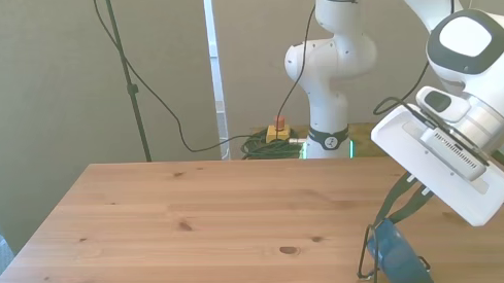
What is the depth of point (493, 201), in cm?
52.9
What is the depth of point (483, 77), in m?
0.514
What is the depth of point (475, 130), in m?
0.506
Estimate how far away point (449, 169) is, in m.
0.543
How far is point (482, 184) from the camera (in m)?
0.534
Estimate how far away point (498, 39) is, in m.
0.499
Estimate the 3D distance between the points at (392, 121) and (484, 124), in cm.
11.5
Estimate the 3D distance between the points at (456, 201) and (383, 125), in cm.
14.2
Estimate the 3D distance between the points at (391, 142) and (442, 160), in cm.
7.2
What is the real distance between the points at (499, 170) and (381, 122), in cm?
16.3
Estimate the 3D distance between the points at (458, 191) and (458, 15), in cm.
23.5
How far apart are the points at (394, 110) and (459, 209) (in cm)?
16.1
